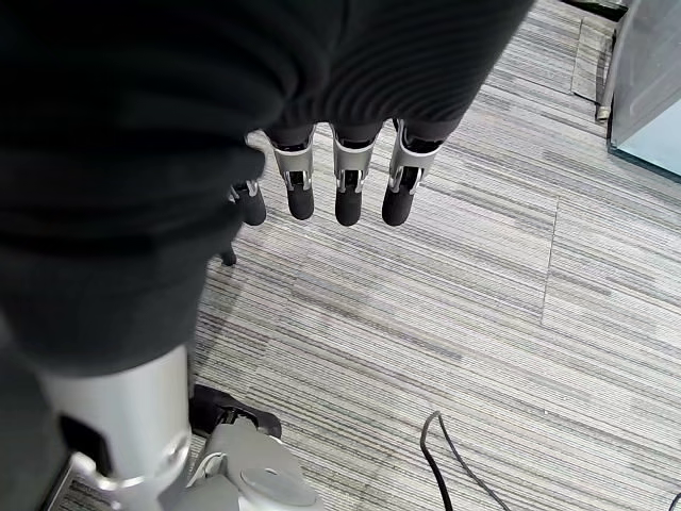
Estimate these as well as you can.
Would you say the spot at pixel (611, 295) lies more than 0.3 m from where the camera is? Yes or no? Yes
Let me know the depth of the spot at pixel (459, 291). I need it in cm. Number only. 62.6
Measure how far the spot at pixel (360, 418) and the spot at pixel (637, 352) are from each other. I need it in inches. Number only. 20.6
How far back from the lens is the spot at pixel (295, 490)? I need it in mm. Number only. 286
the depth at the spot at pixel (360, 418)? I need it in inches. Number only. 21.3
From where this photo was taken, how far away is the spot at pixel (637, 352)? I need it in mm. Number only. 606
